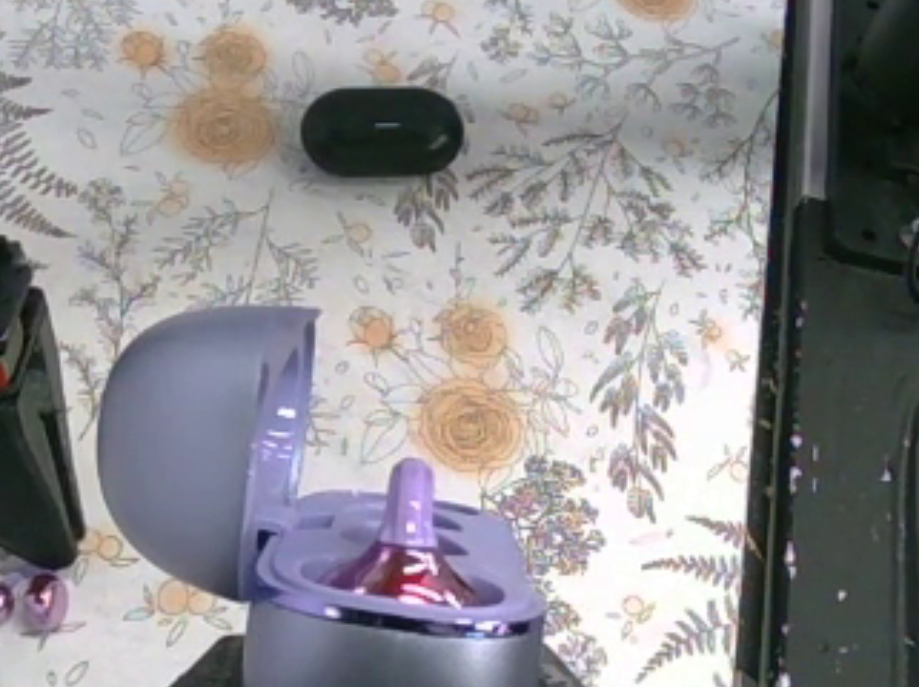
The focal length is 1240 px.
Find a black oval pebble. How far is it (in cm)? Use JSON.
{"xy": [382, 130], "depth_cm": 49.8}
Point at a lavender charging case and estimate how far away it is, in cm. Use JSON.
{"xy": [390, 685], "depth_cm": 10.3}
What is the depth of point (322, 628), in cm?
10.3
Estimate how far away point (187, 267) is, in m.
0.485
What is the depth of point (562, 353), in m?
0.485
